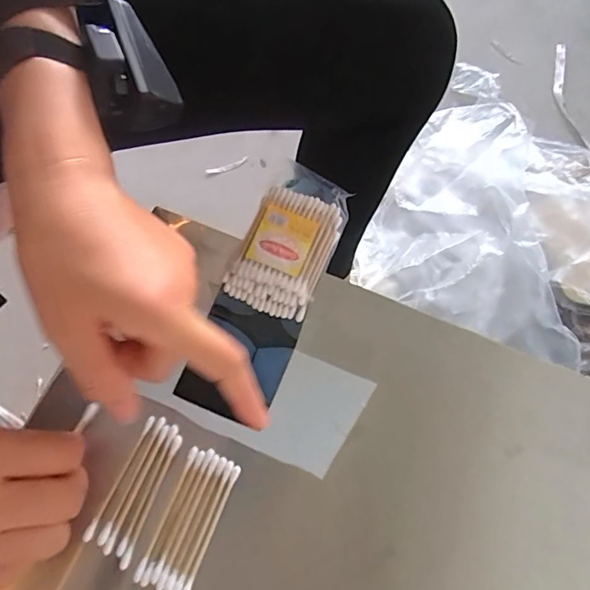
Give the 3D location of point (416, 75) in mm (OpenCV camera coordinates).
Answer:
(102, -184, 390)

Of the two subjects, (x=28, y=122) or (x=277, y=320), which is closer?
(x=28, y=122)

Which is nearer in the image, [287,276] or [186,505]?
[186,505]

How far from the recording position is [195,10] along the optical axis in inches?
17.44

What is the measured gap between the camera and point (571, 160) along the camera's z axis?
0.730 meters

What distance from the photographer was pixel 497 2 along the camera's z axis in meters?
1.163

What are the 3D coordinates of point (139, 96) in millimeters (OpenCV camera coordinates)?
(-83, -106, 247)

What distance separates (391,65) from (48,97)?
0.286 m

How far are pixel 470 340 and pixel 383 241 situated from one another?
1.529 feet

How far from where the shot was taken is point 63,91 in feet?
0.763

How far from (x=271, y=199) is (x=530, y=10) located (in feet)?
3.774

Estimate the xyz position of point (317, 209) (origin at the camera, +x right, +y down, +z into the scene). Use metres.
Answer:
(0.017, -0.063, 0.347)

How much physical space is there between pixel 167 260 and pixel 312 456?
154mm

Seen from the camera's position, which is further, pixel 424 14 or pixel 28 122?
pixel 424 14

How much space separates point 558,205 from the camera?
28.84 inches

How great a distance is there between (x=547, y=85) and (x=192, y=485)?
1.105 metres

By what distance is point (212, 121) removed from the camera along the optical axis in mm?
488

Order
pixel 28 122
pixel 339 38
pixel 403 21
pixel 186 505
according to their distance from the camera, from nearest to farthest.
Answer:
pixel 28 122 < pixel 186 505 < pixel 403 21 < pixel 339 38

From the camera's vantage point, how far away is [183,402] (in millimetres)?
315

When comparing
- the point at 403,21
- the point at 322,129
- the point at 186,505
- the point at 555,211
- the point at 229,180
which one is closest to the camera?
the point at 186,505

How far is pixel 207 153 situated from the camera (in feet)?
2.907

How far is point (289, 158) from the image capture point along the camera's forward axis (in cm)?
88.9

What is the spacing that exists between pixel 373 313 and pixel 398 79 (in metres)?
0.210
